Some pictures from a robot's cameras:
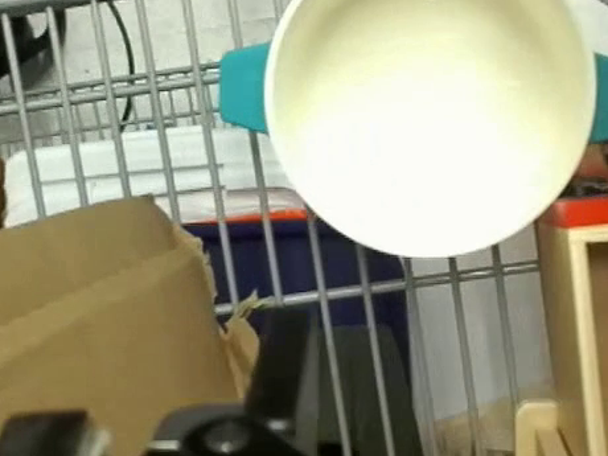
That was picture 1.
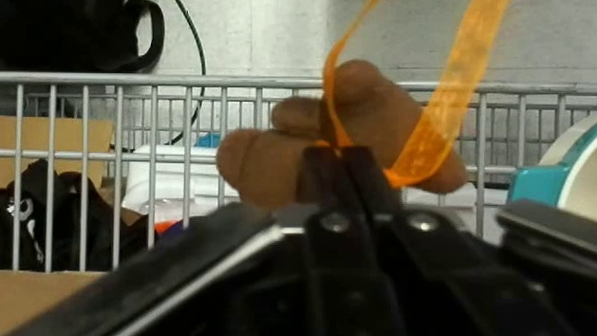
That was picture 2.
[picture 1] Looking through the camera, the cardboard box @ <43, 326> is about 31.7 cm away.
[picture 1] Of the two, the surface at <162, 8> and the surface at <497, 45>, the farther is the surface at <162, 8>.
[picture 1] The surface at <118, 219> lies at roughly 39.0 cm from the camera.
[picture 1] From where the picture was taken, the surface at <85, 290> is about 34.6 cm away.
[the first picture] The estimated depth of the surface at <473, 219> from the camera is 37.9 cm.
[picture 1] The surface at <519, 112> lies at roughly 38.2 cm from the camera.
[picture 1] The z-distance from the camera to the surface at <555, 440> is 39.4 cm.
